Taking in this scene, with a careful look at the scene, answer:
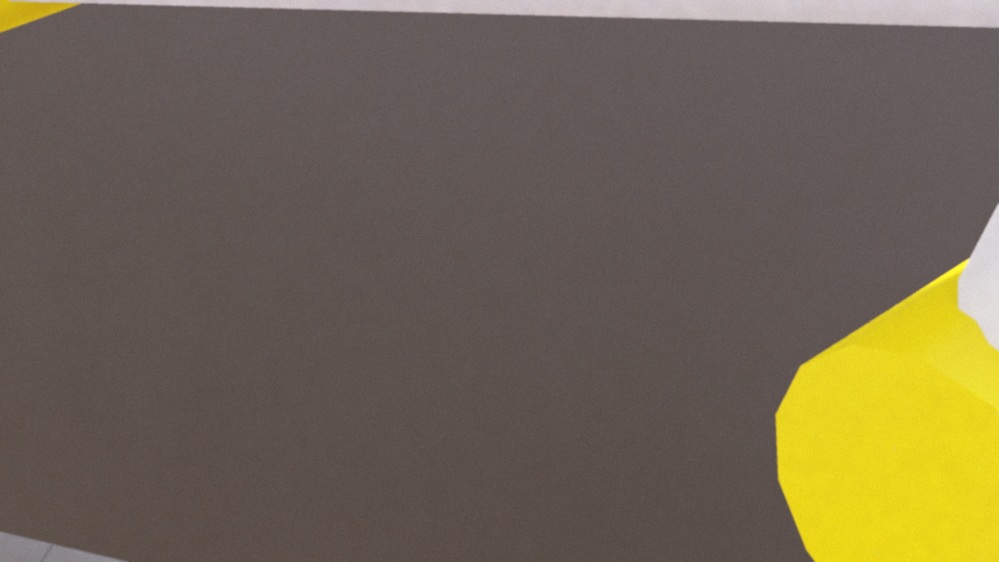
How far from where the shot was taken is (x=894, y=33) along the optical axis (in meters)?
0.608

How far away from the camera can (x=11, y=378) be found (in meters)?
0.850

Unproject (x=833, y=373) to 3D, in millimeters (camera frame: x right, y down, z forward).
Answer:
(55, 15, 289)

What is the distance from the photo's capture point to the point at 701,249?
689mm

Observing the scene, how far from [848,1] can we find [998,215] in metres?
0.054

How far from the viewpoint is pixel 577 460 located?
78.0cm

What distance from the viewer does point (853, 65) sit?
62.1cm

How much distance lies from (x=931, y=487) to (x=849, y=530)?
0.025m

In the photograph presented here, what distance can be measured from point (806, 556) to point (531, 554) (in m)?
0.132

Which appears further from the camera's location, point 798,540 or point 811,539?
point 798,540

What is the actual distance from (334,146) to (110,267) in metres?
0.142

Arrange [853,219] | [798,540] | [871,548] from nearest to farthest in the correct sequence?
[871,548] < [853,219] < [798,540]

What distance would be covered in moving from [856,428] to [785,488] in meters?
0.027

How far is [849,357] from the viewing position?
0.284 m

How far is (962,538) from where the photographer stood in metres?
0.281

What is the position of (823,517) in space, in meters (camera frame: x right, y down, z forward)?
(0.057, 0.042, 0.307)

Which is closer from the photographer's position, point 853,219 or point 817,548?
point 817,548

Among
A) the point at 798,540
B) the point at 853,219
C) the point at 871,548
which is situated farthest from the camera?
the point at 798,540

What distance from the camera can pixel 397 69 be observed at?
0.675 m

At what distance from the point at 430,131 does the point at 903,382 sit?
0.429 meters

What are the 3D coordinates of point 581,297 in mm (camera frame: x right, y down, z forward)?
(34, 7, 721)

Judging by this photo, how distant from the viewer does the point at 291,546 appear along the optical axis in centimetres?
87.2
